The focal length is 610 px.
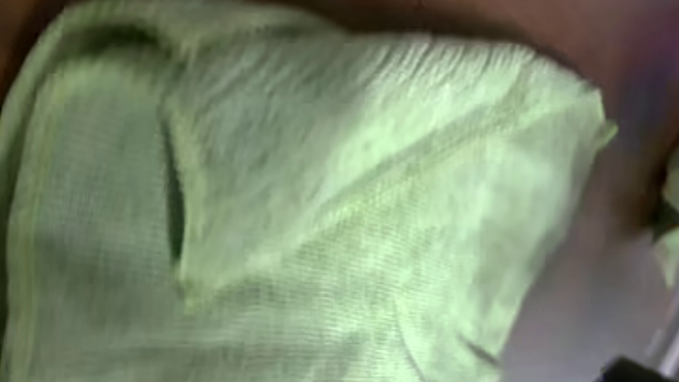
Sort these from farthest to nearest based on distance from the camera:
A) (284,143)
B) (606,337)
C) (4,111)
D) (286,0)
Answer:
(606,337) → (286,0) → (284,143) → (4,111)

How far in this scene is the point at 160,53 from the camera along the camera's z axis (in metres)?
0.10

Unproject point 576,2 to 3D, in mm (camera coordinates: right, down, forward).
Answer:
(100, -81, 280)

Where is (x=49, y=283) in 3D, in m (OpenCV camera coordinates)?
(-0.058, 0.018, 0.115)

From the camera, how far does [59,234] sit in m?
0.11

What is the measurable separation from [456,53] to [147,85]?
10.4cm

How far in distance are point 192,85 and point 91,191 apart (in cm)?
3.2

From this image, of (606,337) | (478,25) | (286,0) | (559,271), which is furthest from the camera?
(606,337)

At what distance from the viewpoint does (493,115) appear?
230 mm

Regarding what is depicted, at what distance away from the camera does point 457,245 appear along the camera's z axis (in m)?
0.26

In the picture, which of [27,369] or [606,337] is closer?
[27,369]

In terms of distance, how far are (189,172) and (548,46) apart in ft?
0.69

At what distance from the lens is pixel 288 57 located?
0.12 meters

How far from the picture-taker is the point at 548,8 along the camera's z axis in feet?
0.86

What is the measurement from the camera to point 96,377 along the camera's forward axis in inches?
5.03

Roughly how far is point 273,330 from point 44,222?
85 mm

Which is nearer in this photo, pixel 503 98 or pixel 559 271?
pixel 503 98

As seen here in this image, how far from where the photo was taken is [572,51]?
299mm

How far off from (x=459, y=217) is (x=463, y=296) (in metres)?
0.05

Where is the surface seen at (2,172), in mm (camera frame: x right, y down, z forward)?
(-63, -4, 106)

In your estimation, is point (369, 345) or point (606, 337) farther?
point (606, 337)

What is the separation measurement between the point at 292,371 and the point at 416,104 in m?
0.09

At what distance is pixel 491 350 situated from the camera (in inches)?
13.50
